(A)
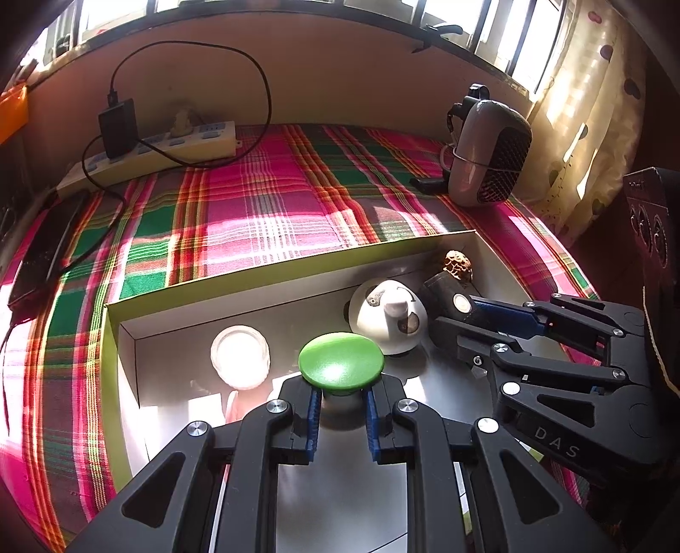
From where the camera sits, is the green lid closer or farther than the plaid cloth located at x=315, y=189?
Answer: closer
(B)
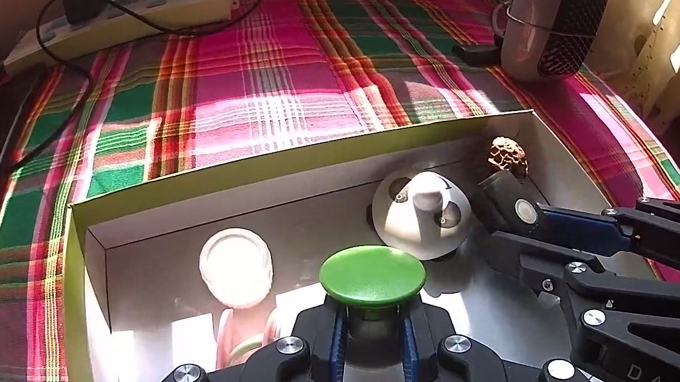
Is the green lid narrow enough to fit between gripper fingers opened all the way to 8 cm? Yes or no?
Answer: yes
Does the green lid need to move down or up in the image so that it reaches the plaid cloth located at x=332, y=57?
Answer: up
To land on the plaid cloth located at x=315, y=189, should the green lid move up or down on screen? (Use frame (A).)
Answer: up
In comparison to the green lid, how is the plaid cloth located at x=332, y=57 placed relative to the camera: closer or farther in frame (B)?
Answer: farther
